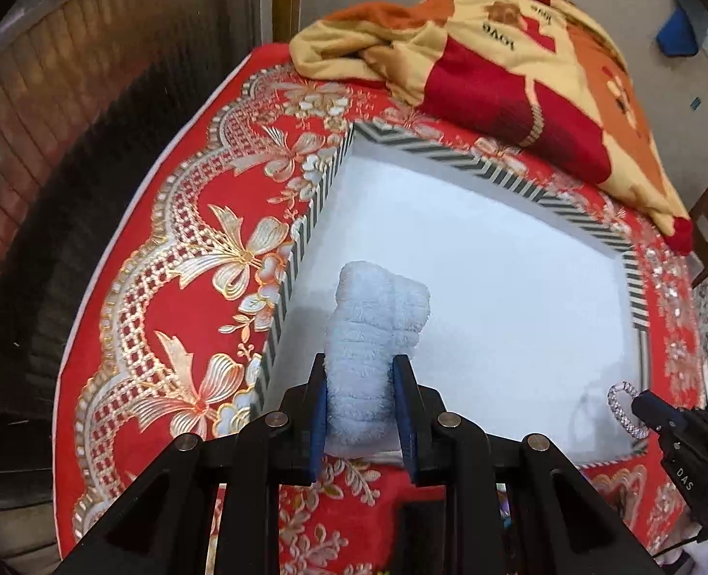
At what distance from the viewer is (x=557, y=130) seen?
0.259 m

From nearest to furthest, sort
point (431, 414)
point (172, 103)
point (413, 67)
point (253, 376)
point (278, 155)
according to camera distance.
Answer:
point (431, 414), point (253, 376), point (278, 155), point (413, 67), point (172, 103)

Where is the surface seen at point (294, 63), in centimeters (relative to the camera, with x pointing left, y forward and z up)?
(7.2, 27.7, 26.6)

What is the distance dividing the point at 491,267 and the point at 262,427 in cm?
20.5

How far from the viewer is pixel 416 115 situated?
0.936 ft

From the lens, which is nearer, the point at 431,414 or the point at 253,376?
the point at 431,414

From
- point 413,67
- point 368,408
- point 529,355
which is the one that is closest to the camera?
point 368,408

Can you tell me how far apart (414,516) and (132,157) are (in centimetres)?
46.6

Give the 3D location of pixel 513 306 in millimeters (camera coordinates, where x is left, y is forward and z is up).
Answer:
(-124, 209, -15)

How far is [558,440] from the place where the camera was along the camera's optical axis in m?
0.171

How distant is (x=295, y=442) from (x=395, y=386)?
0.048m

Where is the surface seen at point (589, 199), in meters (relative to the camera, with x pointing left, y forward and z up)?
(-0.310, 0.292, 0.119)

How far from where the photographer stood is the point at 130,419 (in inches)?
5.63

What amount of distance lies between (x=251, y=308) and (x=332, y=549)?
0.543 ft

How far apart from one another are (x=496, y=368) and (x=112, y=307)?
28.5 centimetres

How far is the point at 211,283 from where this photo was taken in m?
0.187

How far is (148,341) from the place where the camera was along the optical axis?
0.165 m

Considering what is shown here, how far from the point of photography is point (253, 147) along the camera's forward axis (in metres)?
0.238

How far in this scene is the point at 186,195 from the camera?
211mm

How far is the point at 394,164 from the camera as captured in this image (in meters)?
0.242

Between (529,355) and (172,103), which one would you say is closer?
(529,355)

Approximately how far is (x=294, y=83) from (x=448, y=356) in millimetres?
329

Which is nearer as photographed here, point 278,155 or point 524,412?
point 524,412
